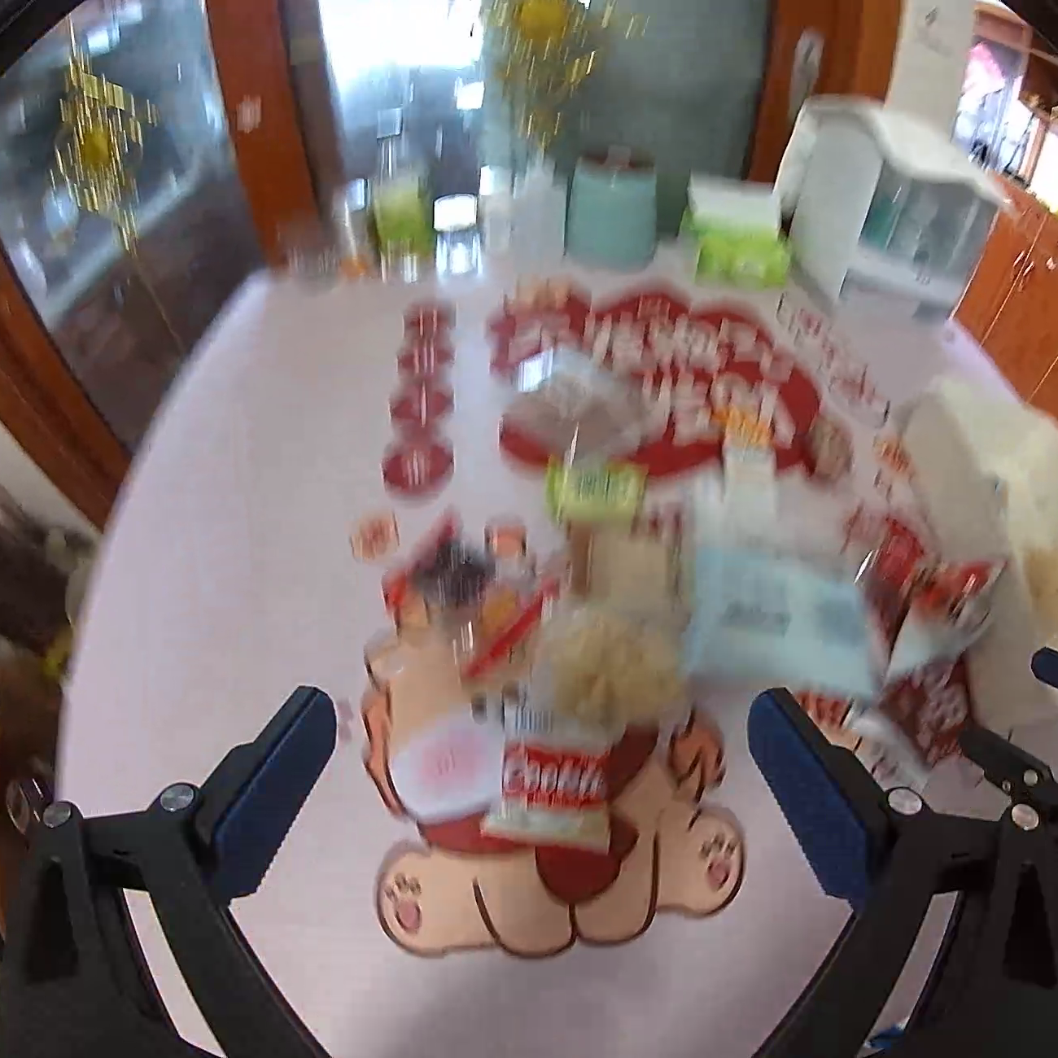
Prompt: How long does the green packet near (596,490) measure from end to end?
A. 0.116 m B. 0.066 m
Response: B

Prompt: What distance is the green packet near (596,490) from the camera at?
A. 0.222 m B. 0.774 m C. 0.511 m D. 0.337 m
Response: D

